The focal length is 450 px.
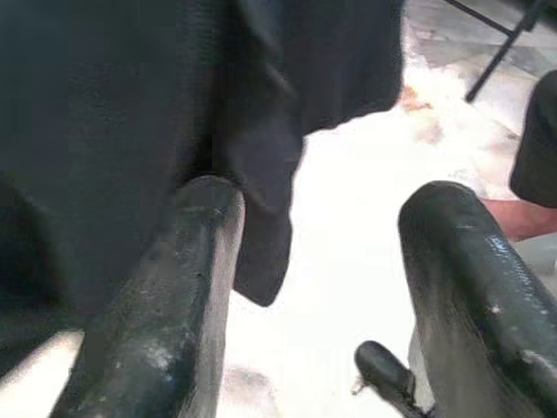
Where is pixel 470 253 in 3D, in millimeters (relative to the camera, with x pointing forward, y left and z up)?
(70, -30, -7)

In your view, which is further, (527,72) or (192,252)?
(527,72)

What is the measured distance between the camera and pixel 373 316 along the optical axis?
2.816ft

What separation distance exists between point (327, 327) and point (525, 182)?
1.479 ft

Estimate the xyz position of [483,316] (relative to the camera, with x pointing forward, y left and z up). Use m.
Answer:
(0.062, -0.028, -0.015)

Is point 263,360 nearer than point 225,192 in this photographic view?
No

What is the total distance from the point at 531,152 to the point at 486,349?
851 mm

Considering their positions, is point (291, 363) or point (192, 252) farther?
point (291, 363)

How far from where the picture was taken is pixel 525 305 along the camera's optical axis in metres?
0.060

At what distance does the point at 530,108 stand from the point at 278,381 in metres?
0.643

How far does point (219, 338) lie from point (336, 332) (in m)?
0.802

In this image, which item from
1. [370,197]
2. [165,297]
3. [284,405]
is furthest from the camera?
[370,197]

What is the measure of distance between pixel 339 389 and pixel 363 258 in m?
0.252

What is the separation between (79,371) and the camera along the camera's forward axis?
56mm

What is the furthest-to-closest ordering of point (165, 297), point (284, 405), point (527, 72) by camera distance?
point (527, 72) > point (284, 405) > point (165, 297)

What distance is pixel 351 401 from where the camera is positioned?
784 millimetres

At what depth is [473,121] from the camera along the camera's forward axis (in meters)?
1.082

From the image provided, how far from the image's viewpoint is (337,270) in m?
0.889

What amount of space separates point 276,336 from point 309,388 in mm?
103

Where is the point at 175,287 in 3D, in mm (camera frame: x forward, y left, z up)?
(61, 14, -10)

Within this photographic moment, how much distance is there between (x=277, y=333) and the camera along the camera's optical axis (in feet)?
2.692

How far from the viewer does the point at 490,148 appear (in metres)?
1.051

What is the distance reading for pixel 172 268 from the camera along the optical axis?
0.064m
